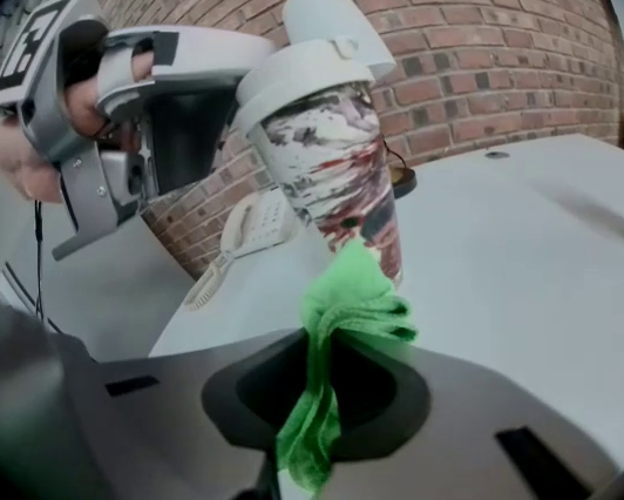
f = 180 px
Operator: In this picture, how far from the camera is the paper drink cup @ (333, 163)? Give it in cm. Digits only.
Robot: 8.3
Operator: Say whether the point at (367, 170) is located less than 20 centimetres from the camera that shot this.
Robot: Yes
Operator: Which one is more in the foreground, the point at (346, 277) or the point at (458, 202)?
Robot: point at (346, 277)
